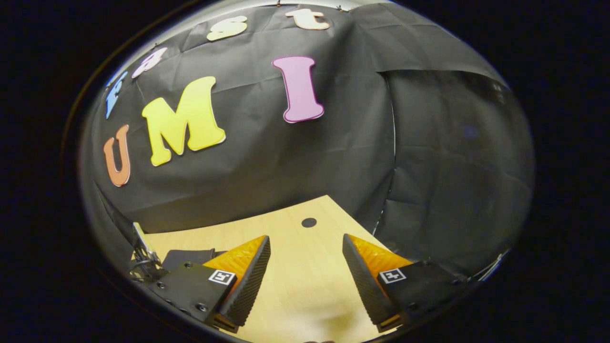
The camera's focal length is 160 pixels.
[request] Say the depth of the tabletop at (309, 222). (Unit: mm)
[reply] 528
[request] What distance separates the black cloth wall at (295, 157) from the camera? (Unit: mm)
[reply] 575
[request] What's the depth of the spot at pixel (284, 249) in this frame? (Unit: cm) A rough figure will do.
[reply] 41
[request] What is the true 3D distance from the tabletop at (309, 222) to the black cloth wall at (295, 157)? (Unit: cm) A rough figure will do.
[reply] 28
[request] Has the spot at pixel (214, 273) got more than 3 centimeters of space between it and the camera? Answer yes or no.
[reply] yes
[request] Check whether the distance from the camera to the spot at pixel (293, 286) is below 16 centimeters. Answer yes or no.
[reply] no
